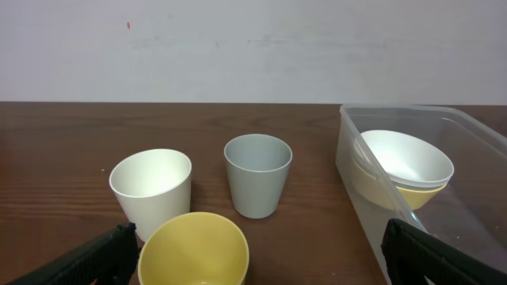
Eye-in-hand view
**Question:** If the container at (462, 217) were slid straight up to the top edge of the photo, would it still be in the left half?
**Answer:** No.

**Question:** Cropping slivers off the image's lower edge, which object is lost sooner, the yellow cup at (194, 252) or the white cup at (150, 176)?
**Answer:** The yellow cup.

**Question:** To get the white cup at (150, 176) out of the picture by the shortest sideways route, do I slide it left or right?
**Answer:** Left.

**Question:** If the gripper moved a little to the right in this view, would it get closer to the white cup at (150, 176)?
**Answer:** No.

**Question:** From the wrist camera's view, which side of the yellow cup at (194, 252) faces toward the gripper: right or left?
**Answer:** Right.

